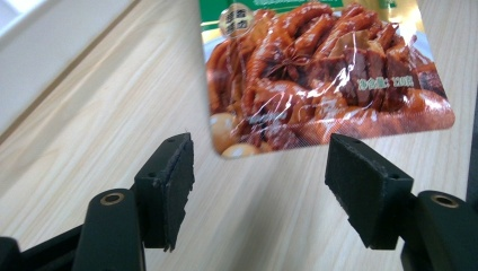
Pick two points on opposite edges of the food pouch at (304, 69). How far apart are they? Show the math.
Physical size: about 15.9 cm
Endpoints: (207, 79), (432, 57)
Apparent size = sqrt((432 - 207)^2 + (79 - 57)^2) = 226 px
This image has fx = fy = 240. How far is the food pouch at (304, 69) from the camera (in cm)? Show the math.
Depth = focal length * physical size / apparent size = 240 * 15.9 / 226 = 16.9 cm
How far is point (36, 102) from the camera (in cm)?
16.6
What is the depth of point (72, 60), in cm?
17.7
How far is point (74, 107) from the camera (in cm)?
16.7
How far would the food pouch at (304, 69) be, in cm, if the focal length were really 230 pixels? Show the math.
Depth = focal length * physical size / apparent size = 230 * 15.9 / 226 = 16.2 cm
